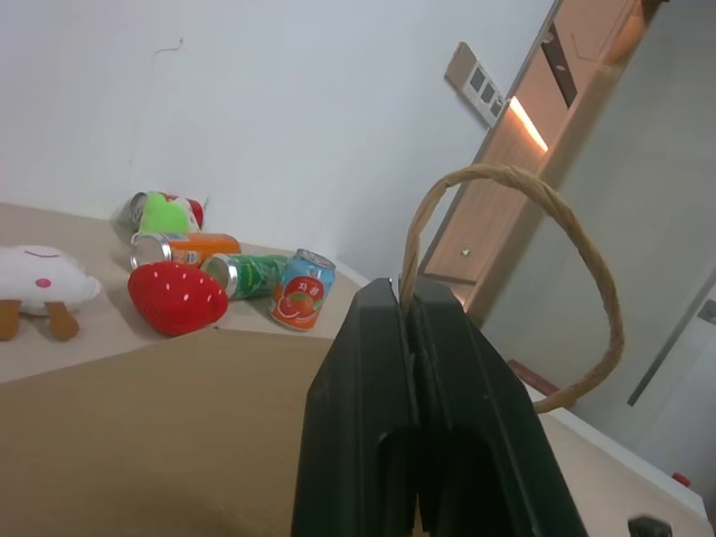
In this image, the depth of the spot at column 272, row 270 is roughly 56.7 centimetres.
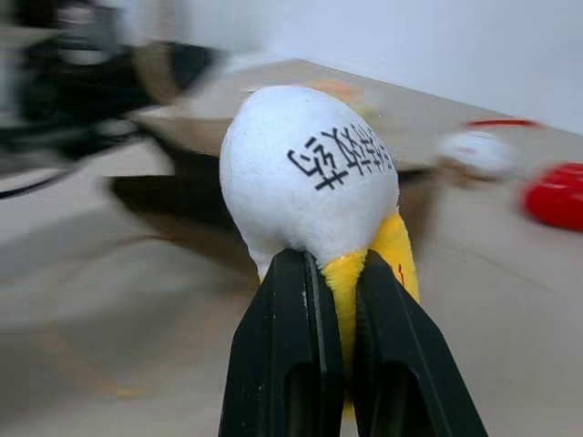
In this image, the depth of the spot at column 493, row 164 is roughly 40.7 centimetres.
